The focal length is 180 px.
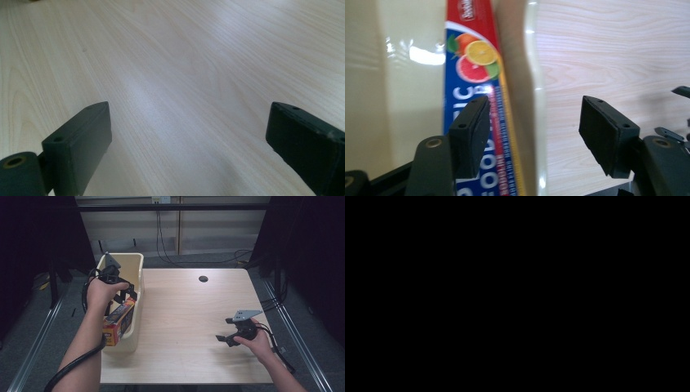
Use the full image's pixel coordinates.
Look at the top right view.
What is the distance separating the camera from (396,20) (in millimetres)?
225

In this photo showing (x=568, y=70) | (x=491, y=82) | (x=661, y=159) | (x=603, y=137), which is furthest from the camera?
(x=568, y=70)

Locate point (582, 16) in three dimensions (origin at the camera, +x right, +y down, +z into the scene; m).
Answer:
(0.123, -0.149, 0.324)

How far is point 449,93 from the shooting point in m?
0.144

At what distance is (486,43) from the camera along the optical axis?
16.8cm

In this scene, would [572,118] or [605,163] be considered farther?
[572,118]

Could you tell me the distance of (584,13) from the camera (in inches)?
12.77

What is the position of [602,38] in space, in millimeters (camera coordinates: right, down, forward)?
(168, -117, 343)

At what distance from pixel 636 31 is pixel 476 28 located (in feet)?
1.199

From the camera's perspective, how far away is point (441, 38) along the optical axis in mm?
245

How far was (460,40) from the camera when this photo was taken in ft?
0.533

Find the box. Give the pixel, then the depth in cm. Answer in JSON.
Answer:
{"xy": [474, 61], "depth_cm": 15.8}

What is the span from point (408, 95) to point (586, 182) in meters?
0.362

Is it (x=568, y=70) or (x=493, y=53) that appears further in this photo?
(x=568, y=70)

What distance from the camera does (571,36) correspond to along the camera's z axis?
319 mm

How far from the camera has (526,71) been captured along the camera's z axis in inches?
5.57

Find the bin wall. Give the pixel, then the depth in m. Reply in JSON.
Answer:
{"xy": [526, 82], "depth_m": 0.142}

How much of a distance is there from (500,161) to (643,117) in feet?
1.333

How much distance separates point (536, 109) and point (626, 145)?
71mm
